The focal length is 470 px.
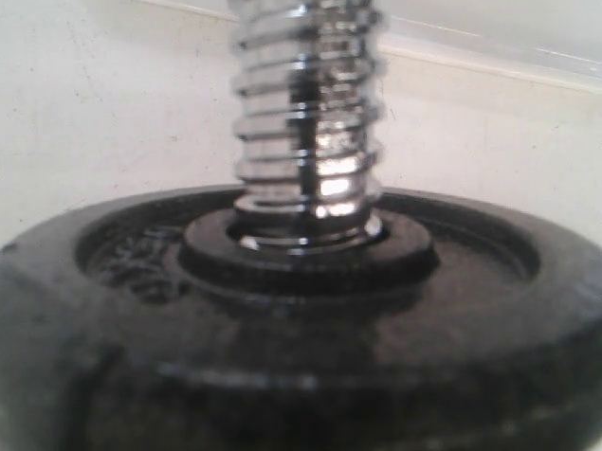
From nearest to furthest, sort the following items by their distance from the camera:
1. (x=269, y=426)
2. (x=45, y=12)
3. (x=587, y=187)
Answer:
(x=269, y=426), (x=45, y=12), (x=587, y=187)

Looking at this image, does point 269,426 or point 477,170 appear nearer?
point 269,426

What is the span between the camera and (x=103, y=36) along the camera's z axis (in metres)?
0.148

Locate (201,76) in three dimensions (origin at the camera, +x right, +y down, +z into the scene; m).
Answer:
(-0.035, -0.052, 0.161)

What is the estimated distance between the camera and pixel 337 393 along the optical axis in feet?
0.200

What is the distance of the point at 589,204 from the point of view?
19.6 centimetres

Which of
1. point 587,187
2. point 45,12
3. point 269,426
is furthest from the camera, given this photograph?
point 587,187

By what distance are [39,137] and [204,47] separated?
0.061 meters

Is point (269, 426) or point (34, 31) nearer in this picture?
point (269, 426)

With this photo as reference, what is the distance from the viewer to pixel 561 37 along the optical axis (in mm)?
186

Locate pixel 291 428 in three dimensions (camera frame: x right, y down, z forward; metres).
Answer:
(-0.001, 0.027, 0.065)

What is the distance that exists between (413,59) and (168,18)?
3.54 inches

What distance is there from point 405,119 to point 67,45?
11.9 centimetres

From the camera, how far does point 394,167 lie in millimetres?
180

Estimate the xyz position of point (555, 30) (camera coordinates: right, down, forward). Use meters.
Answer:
(0.101, -0.078, 0.185)

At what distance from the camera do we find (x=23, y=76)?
0.144 meters

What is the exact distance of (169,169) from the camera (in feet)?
0.521

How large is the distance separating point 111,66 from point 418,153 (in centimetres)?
11.4

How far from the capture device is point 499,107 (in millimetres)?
185

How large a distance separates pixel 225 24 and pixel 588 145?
153mm

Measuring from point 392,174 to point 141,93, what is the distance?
3.74 inches

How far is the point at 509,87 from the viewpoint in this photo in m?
0.184
